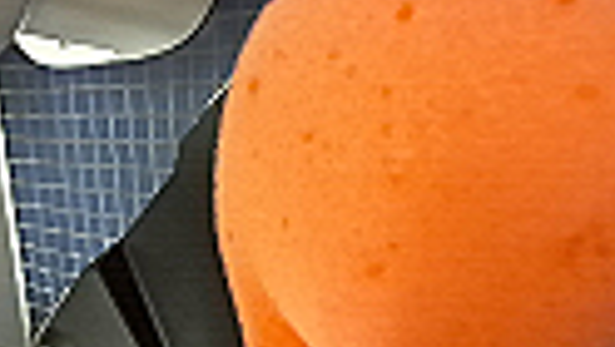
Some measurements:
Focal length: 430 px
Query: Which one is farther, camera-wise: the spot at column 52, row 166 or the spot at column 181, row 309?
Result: spot at column 52, row 166
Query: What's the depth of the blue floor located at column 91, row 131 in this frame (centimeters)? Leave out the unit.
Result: 90.4
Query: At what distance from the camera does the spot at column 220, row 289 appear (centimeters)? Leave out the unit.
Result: 47.7
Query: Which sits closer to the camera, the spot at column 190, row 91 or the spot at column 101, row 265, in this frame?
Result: spot at column 101, row 265
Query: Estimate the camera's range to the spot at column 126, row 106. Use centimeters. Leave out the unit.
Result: 84.5
